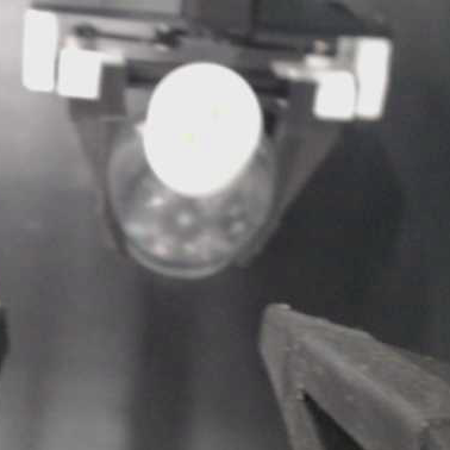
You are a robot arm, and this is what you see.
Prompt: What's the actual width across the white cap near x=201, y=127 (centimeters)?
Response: 3.5

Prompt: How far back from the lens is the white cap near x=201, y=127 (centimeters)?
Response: 22.9

